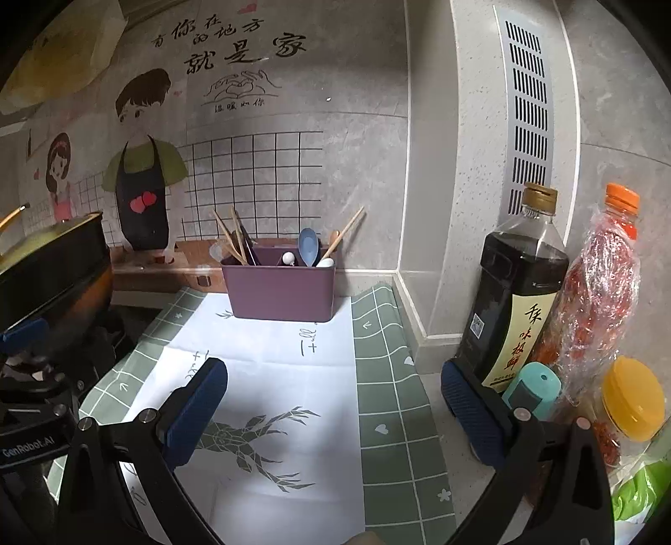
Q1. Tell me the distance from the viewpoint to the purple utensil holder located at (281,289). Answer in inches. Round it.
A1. 16

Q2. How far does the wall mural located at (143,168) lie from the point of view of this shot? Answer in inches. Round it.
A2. 15

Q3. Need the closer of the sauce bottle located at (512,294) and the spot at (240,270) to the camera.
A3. sauce bottle located at (512,294)

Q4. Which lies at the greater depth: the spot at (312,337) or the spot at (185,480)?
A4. spot at (312,337)

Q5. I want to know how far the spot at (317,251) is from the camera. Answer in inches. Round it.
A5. 17

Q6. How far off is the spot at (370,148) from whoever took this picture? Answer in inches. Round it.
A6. 15

